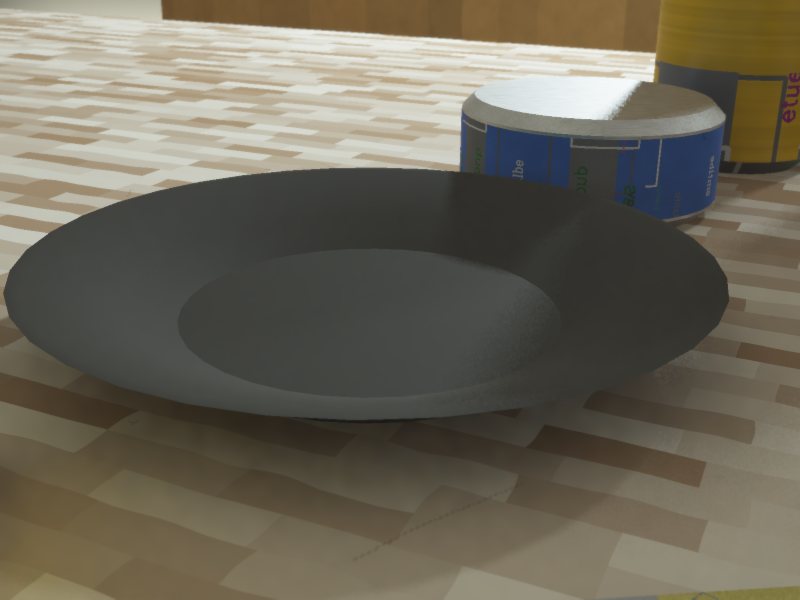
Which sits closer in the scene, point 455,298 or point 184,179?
point 455,298

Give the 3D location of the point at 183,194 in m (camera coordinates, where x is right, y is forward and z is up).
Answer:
(-0.060, 0.277, 0.029)

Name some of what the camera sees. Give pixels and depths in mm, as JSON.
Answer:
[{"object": "can", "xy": [599, 140], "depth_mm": 289}]

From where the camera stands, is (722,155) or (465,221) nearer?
(465,221)

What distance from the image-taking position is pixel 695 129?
0.296 metres

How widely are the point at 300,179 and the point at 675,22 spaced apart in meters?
0.163

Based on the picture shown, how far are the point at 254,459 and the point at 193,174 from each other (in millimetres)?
205

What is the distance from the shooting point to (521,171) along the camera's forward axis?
30.1 cm

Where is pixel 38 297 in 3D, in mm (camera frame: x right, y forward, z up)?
(-75, 207, 1)

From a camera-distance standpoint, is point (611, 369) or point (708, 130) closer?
point (611, 369)

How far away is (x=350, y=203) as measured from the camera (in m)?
0.289

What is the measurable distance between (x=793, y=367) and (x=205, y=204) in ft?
0.517

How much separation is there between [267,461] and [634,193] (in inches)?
6.33

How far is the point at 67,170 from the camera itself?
368mm

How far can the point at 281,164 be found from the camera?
380 mm

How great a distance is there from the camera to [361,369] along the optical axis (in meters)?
0.205

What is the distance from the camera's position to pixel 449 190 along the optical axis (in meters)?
0.292

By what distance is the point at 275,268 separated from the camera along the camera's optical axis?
0.857ft
